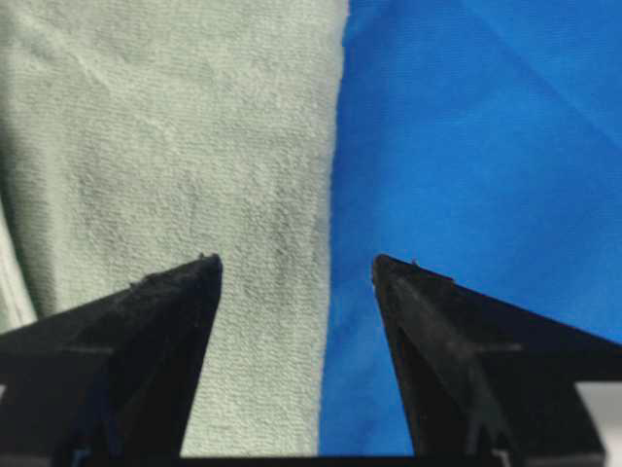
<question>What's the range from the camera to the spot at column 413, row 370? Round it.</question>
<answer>5 inches</answer>
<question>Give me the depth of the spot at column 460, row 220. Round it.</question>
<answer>11 inches</answer>
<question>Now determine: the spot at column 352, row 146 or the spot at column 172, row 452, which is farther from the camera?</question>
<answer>the spot at column 352, row 146</answer>
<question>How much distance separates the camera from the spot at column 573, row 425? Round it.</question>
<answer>3 inches</answer>
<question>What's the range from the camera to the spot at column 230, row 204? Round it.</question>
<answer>10 inches</answer>
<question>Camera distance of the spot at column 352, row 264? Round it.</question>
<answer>11 inches</answer>
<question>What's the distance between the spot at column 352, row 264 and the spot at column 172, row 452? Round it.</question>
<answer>7 inches</answer>
